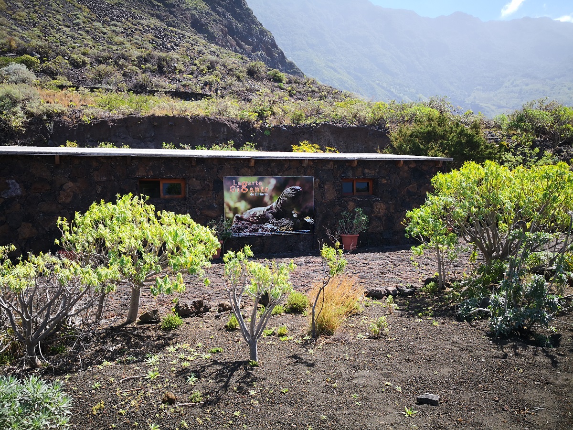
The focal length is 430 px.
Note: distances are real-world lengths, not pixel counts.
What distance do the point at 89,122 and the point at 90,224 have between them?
14.9 metres

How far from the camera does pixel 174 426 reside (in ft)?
10.3

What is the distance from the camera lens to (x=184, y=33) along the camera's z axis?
3594 centimetres

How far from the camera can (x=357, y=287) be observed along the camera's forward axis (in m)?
6.56

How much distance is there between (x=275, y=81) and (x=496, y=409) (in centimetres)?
2970

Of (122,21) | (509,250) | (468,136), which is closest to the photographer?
(509,250)

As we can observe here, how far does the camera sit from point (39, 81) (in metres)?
21.4

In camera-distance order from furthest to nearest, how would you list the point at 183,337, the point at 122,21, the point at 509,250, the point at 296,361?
1. the point at 122,21
2. the point at 509,250
3. the point at 183,337
4. the point at 296,361

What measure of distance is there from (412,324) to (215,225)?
19.9 feet

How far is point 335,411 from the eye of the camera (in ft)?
10.8

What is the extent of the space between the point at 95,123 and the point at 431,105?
17.5m

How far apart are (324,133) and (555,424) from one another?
62.6 ft

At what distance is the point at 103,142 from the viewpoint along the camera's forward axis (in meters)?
17.6

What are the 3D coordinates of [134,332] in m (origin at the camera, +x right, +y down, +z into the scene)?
(-1.79, 1.38, 5.05)

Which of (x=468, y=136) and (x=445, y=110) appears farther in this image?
(x=445, y=110)

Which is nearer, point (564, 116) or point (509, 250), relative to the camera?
point (509, 250)

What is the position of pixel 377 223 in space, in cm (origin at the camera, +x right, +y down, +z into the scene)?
(252, 24, 1179)

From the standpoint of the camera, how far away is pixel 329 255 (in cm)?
465

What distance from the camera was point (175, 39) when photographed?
3400cm

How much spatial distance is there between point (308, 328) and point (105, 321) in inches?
97.6

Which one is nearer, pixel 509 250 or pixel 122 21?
pixel 509 250

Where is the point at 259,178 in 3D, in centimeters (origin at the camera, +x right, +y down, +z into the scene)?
(-65, -89, 1051)

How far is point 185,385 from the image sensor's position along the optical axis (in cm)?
369
